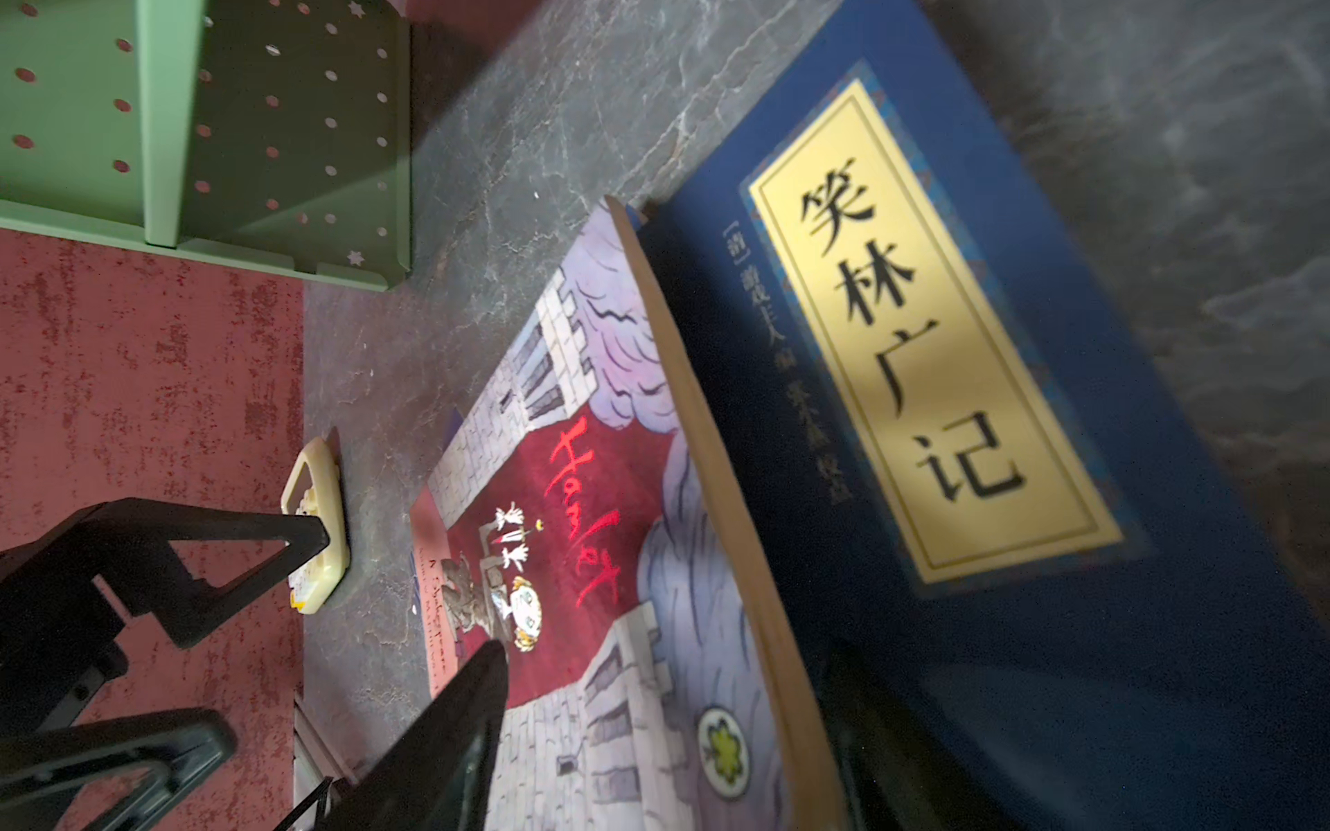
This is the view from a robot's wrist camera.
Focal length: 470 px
Judging by eye, the yellow title label is 8.1 centimetres from the camera.
The longest measurement of the yellow title label is around 9.1 centimetres.
